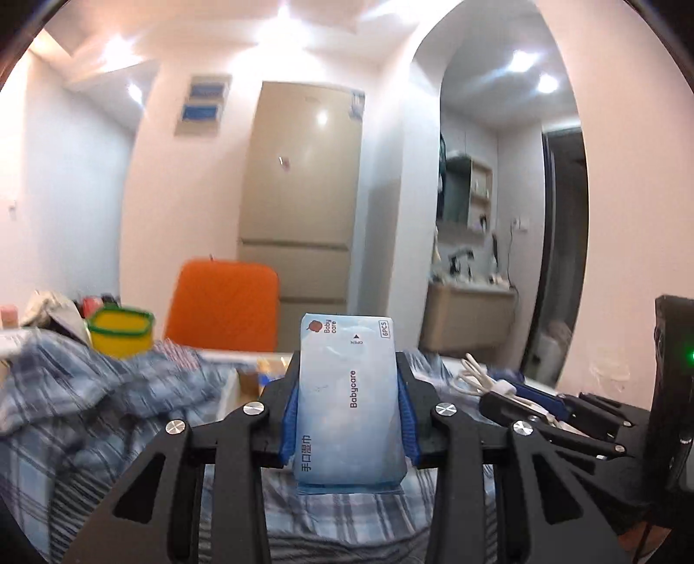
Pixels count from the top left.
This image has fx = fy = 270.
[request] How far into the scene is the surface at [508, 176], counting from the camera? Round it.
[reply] Maybe 188 cm.
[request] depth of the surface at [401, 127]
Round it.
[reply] Close to 128 cm.
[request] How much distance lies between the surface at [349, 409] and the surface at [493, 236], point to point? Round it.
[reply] Around 243 cm, point to point.
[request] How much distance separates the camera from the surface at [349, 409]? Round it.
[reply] It's 9 cm away.
